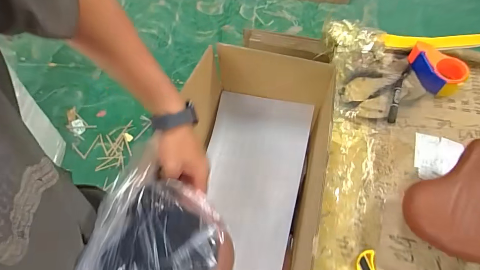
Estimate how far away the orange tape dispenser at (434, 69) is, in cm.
84.5
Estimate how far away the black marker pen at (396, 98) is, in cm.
83.9
